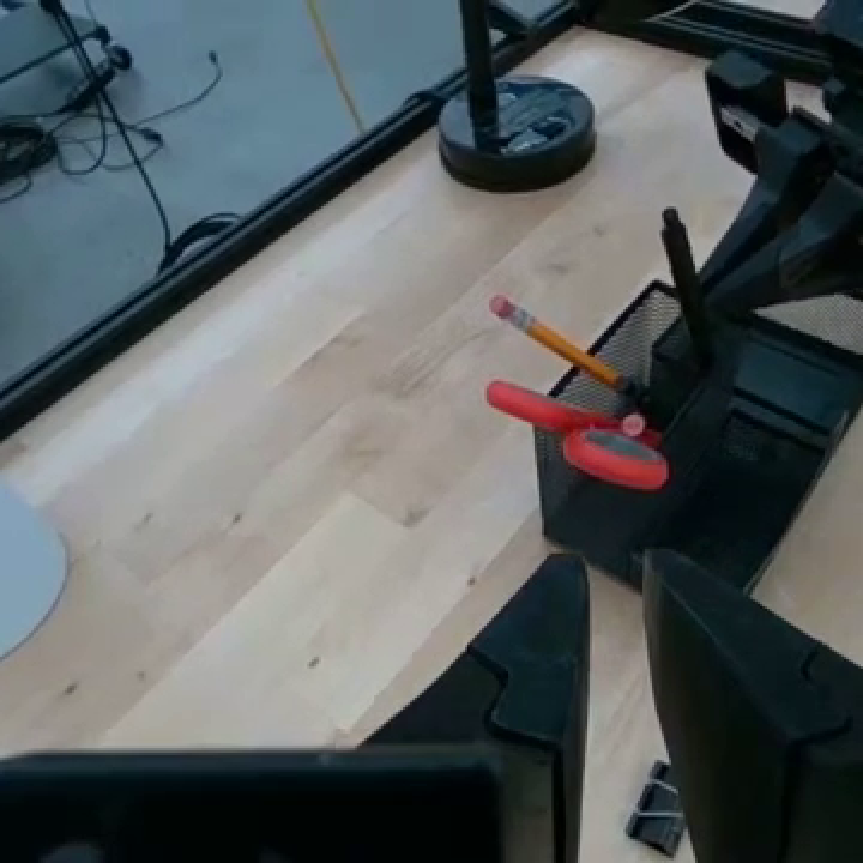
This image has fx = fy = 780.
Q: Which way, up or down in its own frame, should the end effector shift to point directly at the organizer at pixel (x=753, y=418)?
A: down
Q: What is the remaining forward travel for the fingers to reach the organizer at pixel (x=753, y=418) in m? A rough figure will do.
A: 0.29
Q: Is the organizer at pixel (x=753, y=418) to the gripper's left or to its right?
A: right
